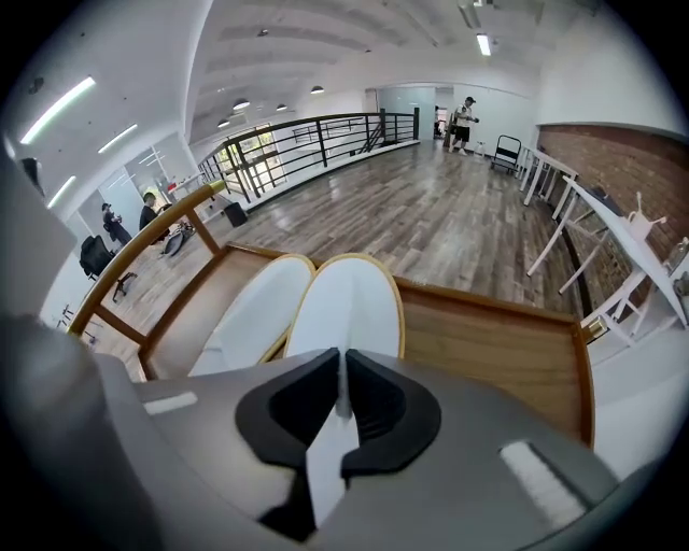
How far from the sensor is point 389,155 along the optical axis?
3.308 metres

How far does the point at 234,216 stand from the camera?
1.756 meters

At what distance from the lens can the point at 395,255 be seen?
3.833 feet

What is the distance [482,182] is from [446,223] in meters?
1.776

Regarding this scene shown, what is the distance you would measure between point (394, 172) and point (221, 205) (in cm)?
310.1

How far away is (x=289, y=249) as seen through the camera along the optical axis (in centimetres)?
136.8

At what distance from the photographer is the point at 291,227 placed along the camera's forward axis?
5.254 ft

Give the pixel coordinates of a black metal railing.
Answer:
(313, 133)

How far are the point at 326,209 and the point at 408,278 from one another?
1224mm

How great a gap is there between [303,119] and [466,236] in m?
2.716

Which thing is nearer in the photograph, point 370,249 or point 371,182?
point 370,249

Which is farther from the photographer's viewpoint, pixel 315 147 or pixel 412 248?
pixel 315 147

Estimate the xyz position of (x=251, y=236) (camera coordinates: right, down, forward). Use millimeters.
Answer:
(-1030, -359, 1614)

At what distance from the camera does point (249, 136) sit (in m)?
1.559

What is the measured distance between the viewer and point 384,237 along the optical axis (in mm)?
1325

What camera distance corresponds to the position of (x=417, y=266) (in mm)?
1075

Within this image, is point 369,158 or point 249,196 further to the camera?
point 369,158

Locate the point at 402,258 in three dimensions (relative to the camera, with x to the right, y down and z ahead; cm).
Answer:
(41.3, -7.4, 114.3)
